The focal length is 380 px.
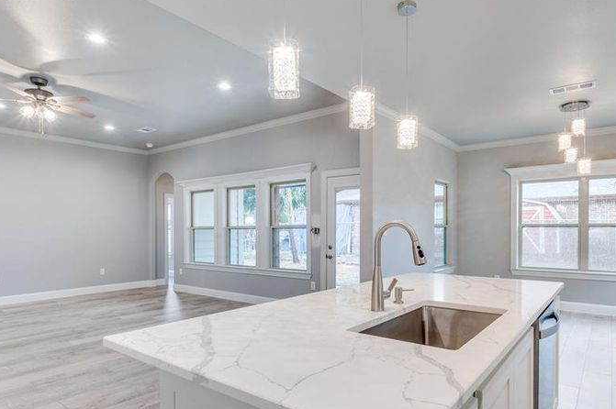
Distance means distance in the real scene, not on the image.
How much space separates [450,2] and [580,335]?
13.5 ft

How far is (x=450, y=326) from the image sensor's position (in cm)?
186

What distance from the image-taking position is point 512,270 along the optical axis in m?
6.14

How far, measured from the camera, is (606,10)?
2.63 metres

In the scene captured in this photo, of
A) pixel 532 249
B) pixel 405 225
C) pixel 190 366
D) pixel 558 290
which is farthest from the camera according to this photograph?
pixel 532 249

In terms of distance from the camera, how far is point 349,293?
209cm

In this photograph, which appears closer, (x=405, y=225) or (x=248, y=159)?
(x=405, y=225)

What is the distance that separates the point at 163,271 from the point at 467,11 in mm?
7601

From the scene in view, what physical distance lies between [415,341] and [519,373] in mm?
504

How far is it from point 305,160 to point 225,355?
15.2ft

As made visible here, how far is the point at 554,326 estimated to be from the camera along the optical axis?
200 centimetres

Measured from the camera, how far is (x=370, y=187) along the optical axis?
429 centimetres

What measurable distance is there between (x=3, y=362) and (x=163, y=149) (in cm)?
516

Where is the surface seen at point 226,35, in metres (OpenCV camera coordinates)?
(-0.60, -1.23, 2.92)

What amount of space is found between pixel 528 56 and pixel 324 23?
184cm

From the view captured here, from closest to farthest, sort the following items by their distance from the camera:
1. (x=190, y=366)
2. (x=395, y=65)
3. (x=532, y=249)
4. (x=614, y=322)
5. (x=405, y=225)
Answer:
(x=190, y=366)
(x=405, y=225)
(x=395, y=65)
(x=614, y=322)
(x=532, y=249)

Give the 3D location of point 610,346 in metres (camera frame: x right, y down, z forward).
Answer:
(3.25, 1.53, 3.94)

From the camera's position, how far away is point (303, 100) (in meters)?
4.99

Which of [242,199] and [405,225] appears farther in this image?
[242,199]

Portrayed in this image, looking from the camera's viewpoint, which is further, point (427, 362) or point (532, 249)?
point (532, 249)

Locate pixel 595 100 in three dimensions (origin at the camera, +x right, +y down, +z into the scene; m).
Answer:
(3.25, -1.16, 4.34)

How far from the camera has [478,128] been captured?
222 inches

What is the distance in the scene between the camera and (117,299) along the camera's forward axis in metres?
6.59
